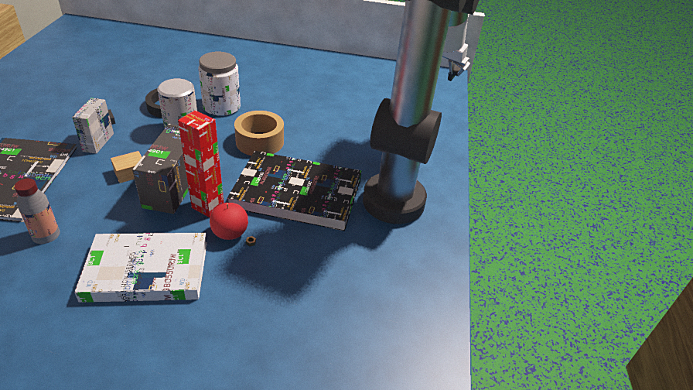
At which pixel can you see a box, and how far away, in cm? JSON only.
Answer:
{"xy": [93, 125], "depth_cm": 108.8}

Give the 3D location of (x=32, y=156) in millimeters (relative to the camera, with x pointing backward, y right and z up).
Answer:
(-1081, -628, 77)

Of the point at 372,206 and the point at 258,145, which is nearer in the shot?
the point at 372,206

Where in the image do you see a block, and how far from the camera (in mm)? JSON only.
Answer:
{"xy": [125, 165], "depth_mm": 1046}

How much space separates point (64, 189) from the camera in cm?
102.9

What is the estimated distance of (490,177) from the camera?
2676 millimetres

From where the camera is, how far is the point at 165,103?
1.12 m

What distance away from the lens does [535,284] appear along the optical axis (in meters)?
2.17

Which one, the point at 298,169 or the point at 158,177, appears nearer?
the point at 158,177

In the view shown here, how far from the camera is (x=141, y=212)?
1.00 metres

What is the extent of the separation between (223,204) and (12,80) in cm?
75.5

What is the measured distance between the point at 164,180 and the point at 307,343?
38.5 centimetres

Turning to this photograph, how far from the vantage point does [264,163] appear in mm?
1092

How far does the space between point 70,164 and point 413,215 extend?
2.268ft

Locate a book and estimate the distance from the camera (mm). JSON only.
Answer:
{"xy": [28, 165], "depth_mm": 1061}

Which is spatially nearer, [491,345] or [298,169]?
[298,169]

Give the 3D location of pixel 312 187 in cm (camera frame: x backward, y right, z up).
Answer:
(-104.7, -6.7, 1.4)

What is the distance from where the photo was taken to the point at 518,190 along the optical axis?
2.61 meters

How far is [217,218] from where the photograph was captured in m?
0.92

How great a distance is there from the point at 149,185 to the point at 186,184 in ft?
0.27
